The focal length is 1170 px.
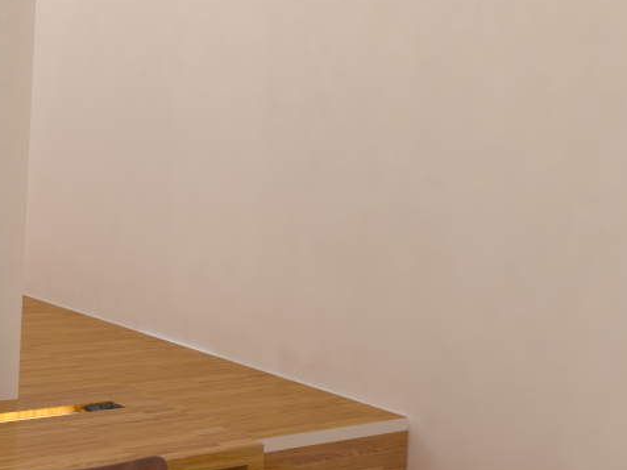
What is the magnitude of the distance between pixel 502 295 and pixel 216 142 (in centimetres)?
193

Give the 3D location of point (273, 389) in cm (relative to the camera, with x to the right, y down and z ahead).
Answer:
(-17, 64, 489)

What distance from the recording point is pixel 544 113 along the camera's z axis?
3956mm

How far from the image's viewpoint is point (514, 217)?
4.07 meters

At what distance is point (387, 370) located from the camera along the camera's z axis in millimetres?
4609

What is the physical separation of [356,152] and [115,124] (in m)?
2.04

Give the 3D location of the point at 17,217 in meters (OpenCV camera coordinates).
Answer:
(-1.00, -0.06, 3.96)

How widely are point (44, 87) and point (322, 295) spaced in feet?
9.53

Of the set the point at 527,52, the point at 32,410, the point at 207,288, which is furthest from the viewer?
the point at 207,288

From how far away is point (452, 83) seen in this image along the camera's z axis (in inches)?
169

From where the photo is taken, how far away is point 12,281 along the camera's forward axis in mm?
3964

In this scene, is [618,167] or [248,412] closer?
[618,167]

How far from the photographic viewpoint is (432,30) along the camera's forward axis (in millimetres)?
4378

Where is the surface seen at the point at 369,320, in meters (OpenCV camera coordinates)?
(0.22, 0.34, 4.69)

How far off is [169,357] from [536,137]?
2241 mm

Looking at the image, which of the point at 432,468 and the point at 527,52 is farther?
the point at 432,468

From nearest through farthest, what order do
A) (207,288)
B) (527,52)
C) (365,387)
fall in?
1. (527,52)
2. (365,387)
3. (207,288)

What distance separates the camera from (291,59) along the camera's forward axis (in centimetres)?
507

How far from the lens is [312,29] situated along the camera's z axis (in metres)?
4.95

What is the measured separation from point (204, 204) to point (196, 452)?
2715mm

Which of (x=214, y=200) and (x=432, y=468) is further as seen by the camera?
(x=214, y=200)

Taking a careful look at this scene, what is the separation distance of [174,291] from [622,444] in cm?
272

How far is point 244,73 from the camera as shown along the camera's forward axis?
17.6ft
